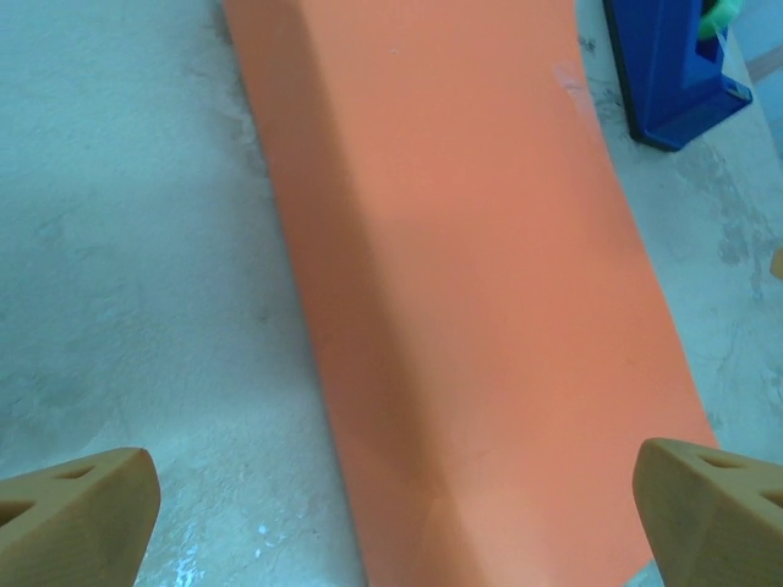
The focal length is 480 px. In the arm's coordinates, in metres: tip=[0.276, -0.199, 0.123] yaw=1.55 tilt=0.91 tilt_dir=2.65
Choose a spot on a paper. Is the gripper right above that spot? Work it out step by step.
Paper: pixel (477, 294)
Where the gripper would land: (246, 455)
Offset right in the image ≈ 0.055 m
Offset up in the image ≈ 0.054 m
Image right, in the arm's axes = (cos(yaw), sin(yaw)) = (cos(1.55), sin(1.55)) = (0.021, 1.000)
Image up, in the arm's axes = (-sin(yaw), cos(yaw)) = (-1.000, 0.021)
Move = offset right × image right + offset up × image up = 0.055 × (0.021, 1.000) + 0.054 × (-1.000, 0.021) = (-0.053, 0.056) m
New position = tip + move = (0.276, -0.199) + (-0.053, 0.056) = (0.223, -0.143) m
Length of the move = √((-0.053)² + 0.056²) = 0.077 m
Lined up (within 0.02 m)? 0.077 ≥ 0.02, so no
